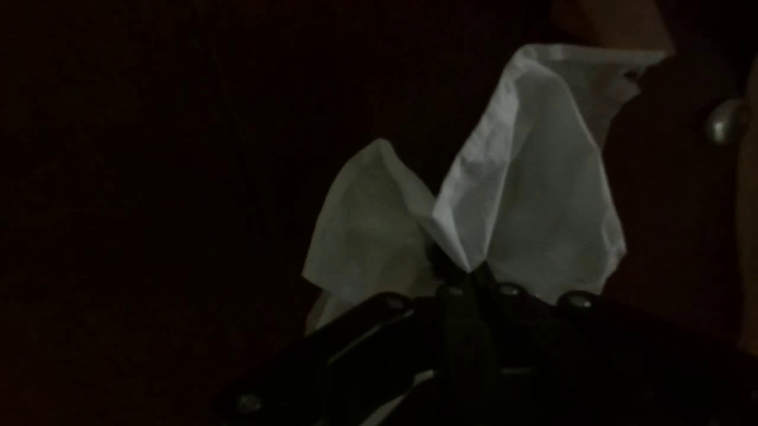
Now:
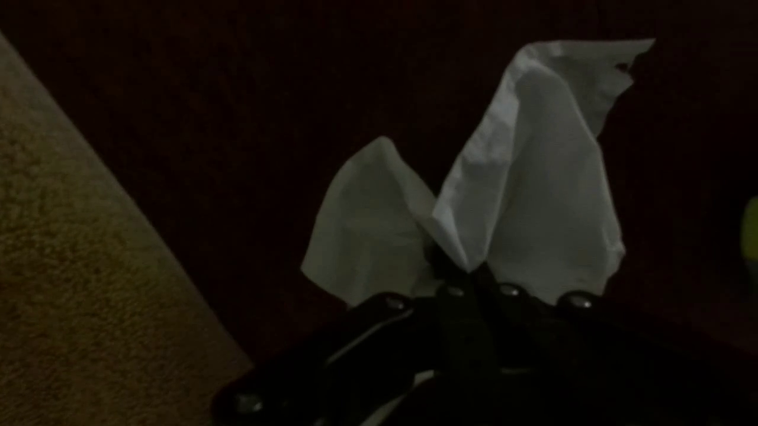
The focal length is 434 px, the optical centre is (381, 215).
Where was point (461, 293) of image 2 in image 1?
on the gripper
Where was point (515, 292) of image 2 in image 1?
on the gripper
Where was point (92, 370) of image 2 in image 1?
out of view
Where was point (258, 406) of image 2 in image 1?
on the gripper
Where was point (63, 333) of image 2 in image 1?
out of view
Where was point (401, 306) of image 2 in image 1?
on the gripper
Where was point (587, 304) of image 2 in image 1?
on the gripper
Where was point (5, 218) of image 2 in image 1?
out of view
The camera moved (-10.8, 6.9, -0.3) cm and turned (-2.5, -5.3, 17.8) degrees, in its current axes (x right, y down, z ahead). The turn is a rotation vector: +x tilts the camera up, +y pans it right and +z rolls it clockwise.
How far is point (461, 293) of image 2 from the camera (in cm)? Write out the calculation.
Same point in image 1: it moves with the camera, so can't triangulate
Estimated depth ~ 12.7 cm
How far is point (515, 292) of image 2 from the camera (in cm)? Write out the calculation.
Same point in image 1: it moves with the camera, so can't triangulate
Estimated depth ~ 12.8 cm
